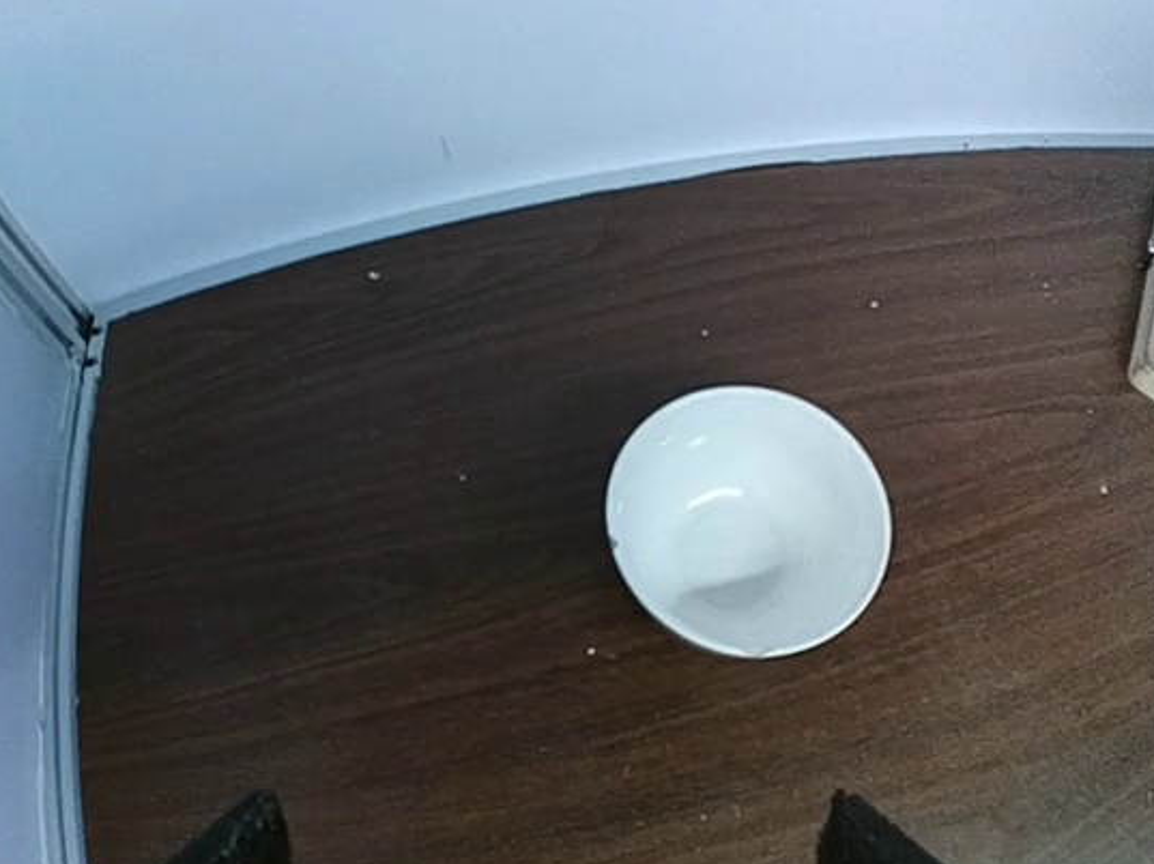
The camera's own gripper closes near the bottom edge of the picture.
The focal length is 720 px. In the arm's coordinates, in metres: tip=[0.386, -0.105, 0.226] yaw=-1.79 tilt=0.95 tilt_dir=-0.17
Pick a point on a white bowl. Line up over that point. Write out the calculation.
White bowl: pixel (746, 499)
Spot straight below the gripper: (585, 841)
Gap right in the picture: about 0.076 m
Gap up in the picture: about 0.149 m
Picture right, in the arm's axes = (cos(yaw), sin(yaw)) = (cos(-1.79), sin(-1.79)) = (-0.217, -0.976)
Picture up, in the arm's axes = (-sin(yaw), cos(yaw)) = (0.976, -0.217)
Move = gap right * picture right + gap up * picture up = 0.076 * (-0.217, -0.976) + 0.149 * (0.976, -0.217) = (0.129, -0.107) m
Goal = tip + move = (0.386, -0.105) + (0.129, -0.107) = (0.515, -0.212) m
Length of the move = sqrt(0.129^2 + (-0.107)^2) = 0.168 m
Lined up to begin with (within 0.02 m)? 0.168 >= 0.02, so no
